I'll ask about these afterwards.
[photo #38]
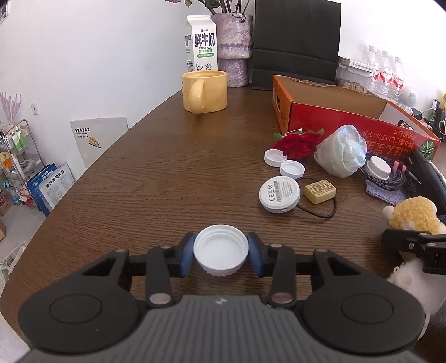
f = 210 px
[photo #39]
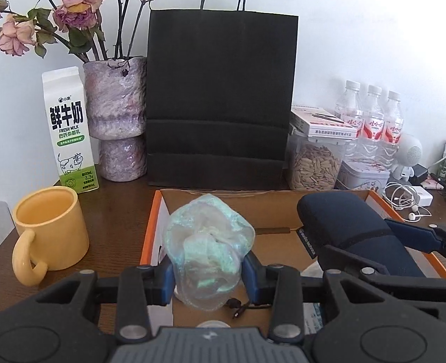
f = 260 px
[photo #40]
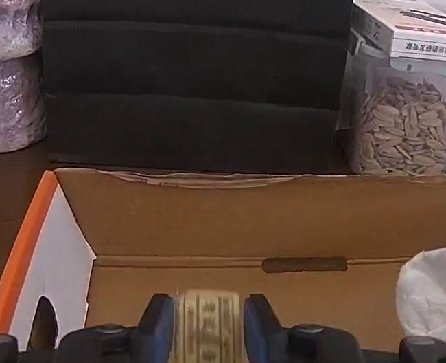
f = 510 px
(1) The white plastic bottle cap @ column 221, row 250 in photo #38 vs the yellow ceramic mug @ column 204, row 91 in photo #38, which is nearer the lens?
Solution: The white plastic bottle cap
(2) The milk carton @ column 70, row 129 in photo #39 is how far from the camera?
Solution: 391 millimeters
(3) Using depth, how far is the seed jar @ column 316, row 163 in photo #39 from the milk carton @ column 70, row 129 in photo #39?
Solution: 448 millimeters
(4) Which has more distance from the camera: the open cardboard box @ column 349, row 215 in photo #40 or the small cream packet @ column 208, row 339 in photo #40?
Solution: The open cardboard box
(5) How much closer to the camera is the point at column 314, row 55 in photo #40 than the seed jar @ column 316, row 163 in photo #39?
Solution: 70 millimeters
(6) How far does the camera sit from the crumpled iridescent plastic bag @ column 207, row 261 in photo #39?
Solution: 119 millimeters
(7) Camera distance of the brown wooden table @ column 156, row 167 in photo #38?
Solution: 259 millimeters
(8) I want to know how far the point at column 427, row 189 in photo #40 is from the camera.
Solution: 318 millimeters
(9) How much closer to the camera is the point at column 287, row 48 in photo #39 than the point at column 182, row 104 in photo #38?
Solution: 70 millimeters
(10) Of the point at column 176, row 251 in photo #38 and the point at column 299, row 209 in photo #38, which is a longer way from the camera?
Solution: The point at column 299, row 209 in photo #38
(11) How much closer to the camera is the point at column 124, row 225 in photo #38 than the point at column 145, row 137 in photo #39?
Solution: 310 millimeters
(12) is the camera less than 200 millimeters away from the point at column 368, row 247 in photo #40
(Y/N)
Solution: N
